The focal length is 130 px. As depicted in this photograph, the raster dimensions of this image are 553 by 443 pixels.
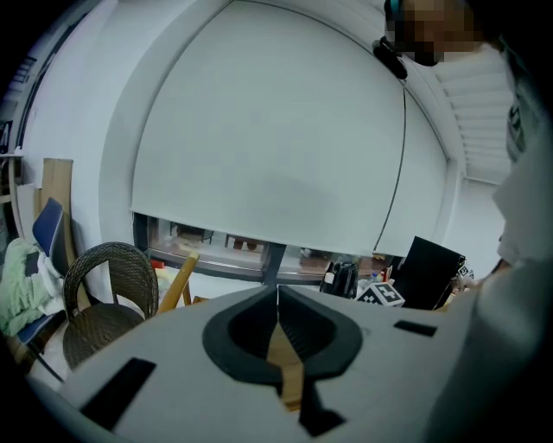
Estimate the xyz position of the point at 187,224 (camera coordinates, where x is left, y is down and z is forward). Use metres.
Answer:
(0.462, 0.017, 0.602)

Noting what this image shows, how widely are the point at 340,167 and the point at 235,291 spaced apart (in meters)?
1.002

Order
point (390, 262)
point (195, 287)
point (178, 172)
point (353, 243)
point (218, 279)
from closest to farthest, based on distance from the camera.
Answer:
point (178, 172) < point (195, 287) < point (218, 279) < point (353, 243) < point (390, 262)

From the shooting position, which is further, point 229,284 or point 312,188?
point 229,284

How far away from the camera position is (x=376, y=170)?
30.44 inches

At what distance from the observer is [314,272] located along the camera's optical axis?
1.130 meters

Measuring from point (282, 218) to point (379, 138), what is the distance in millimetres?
938

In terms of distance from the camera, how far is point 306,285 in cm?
99.4

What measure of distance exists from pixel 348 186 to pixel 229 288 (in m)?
1.000

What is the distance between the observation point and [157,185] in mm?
519

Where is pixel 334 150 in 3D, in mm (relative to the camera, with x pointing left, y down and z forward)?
(-339, -417, 674)

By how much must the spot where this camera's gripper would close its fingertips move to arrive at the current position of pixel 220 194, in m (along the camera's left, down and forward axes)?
(0.285, -0.186, 0.497)

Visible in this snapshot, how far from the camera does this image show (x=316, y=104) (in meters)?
0.582

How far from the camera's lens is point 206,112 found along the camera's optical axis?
1.594 feet

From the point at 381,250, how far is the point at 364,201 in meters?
0.570

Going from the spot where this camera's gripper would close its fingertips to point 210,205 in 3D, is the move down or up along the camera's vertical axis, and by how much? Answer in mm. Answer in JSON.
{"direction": "up", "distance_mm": 132}

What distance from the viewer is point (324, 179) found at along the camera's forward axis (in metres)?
0.705

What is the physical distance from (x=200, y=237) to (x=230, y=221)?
0.709m

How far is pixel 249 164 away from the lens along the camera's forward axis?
60.2cm

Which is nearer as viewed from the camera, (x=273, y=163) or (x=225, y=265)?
(x=273, y=163)

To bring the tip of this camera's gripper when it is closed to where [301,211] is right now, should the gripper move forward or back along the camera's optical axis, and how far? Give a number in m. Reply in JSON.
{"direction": "forward", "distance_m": 0.612}

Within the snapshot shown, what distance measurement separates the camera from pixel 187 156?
20.64 inches

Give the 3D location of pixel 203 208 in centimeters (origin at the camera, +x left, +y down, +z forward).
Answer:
(36.9, -6.2, 60.5)

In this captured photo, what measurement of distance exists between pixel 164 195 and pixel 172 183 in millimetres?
74

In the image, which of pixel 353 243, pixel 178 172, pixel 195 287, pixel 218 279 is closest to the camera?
pixel 178 172

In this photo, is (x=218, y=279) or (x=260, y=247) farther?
(x=260, y=247)

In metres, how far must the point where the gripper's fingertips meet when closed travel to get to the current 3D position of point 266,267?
0.786
